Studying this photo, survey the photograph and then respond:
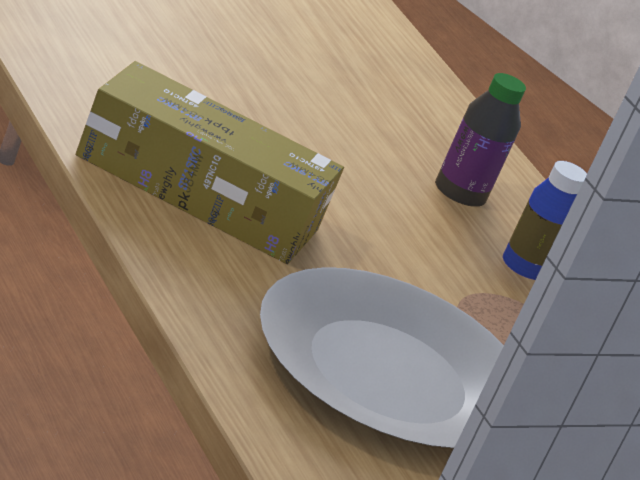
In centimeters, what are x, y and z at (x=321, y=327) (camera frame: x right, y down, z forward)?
(0.1, 6.7, 170.1)

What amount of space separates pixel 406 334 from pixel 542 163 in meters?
2.577

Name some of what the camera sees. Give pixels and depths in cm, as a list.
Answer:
- box (209, 161): 175.7 cm

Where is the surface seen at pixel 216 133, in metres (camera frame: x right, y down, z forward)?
(-0.082, -0.085, 1.771)

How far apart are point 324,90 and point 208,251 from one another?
35.6 cm

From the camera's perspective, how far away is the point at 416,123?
6.778 feet

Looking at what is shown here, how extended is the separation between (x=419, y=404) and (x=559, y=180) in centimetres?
28.9

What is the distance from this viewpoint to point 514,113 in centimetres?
193.0

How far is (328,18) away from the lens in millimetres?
2193

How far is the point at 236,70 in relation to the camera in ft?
6.647

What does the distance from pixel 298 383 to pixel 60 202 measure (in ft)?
0.899

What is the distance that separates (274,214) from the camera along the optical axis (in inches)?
69.11

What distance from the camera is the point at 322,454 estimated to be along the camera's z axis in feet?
5.147

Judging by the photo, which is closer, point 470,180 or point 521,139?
point 470,180

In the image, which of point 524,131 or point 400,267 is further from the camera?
point 524,131

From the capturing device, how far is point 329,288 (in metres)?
1.733

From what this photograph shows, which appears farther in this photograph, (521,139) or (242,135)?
(521,139)

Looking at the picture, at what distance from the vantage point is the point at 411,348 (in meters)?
1.722
